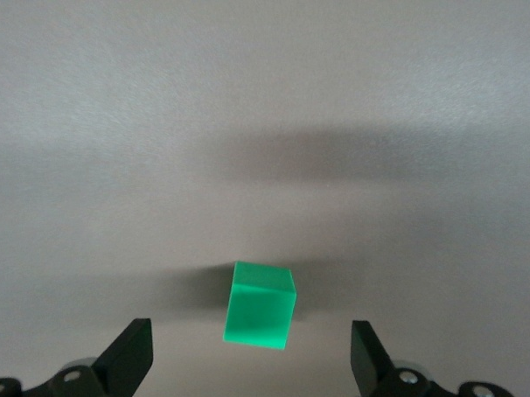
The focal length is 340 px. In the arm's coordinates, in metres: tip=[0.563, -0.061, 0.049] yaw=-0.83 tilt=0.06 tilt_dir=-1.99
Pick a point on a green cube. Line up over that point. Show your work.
Green cube: at (260, 305)
Spot straight below the gripper: (252, 338)
Error right in the image ≈ 0.004 m
Error up in the image ≈ 0.016 m
Image right, in the arm's axes = (cos(yaw), sin(yaw)) = (cos(-0.83), sin(-0.83)) = (0.675, -0.738)
Image up, in the arm's axes = (-sin(yaw), cos(yaw)) = (0.738, 0.675)
Move = error right · image right + error up · image up = 0.004 · (0.675, -0.738) + 0.016 · (0.738, 0.675) = (0.015, 0.008) m
New position = tip + move = (0.563, -0.061) + (0.015, 0.008) = (0.578, -0.053) m
Length of the move = √(0.015² + 0.008²) = 0.017 m
Lined up before the move (within 0.02 m)? 0.017 < 0.02, so yes
